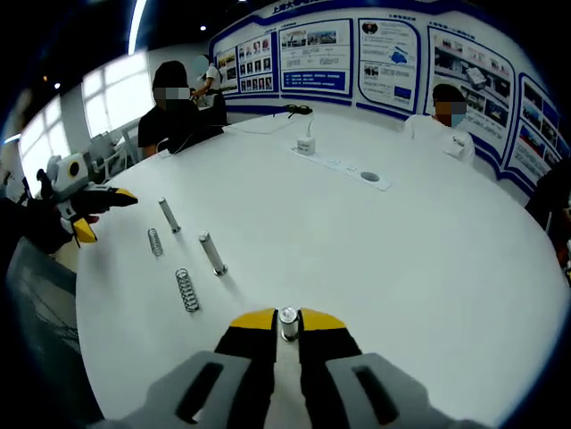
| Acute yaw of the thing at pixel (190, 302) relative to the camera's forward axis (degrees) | 33° |
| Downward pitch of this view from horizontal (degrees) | 40° |
